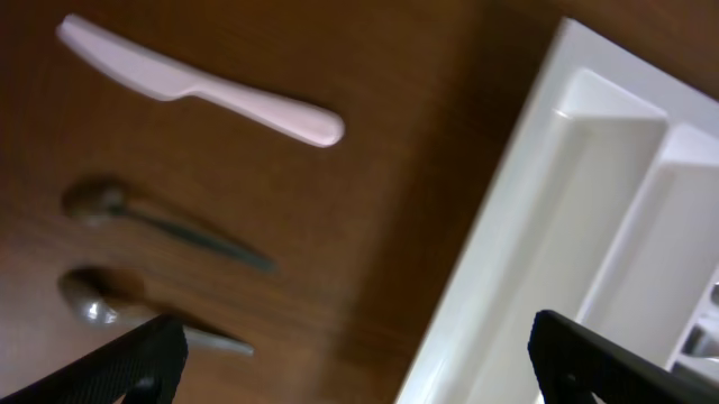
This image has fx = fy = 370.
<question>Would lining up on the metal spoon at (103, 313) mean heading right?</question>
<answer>no</answer>
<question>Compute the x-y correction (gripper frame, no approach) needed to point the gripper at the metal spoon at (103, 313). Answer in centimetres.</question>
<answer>left by 16.8 centimetres; down by 9.8 centimetres</answer>
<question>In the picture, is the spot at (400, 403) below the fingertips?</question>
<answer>yes</answer>
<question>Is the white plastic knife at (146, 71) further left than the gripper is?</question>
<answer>yes</answer>
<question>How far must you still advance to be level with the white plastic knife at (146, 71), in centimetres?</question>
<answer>around 16.2 centimetres</answer>
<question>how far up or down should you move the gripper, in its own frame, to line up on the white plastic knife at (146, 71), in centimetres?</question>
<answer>up by 4.7 centimetres</answer>
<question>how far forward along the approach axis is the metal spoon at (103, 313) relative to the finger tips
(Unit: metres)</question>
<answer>around 0.110 metres</answer>
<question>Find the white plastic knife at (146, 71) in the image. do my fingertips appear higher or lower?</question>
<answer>lower</answer>
